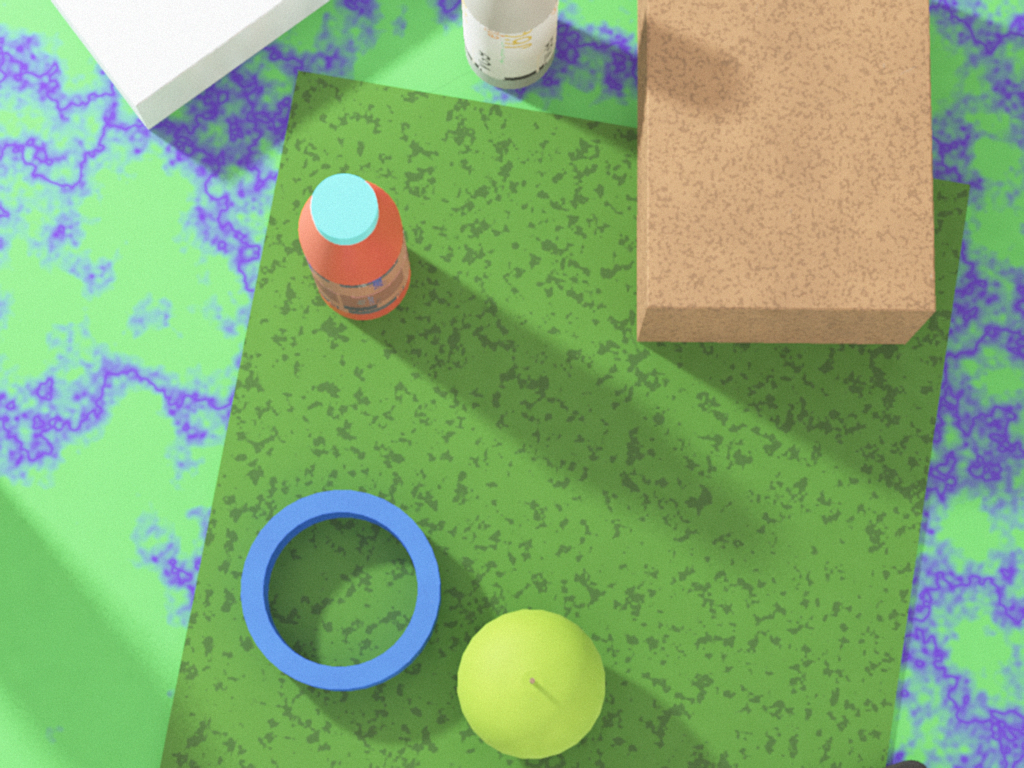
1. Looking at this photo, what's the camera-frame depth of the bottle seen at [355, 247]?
The bottle seen at [355, 247] appears at a camera distance of 104.9 cm.
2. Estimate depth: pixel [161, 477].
The z-distance from the camera to pixel [161, 477] is 115.5 cm.
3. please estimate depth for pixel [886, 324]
The distance between the lens and pixel [886, 324] is 111.4 cm.
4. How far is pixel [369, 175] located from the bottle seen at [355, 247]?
The Euclidean distance from pixel [369, 175] to the bottle seen at [355, 247] measures 13.8 cm.
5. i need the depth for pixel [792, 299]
By my estimate, pixel [792, 299] is 108.1 cm from the camera.
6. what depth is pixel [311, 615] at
In camera coordinates, pixel [311, 615] has a depth of 114.1 cm.
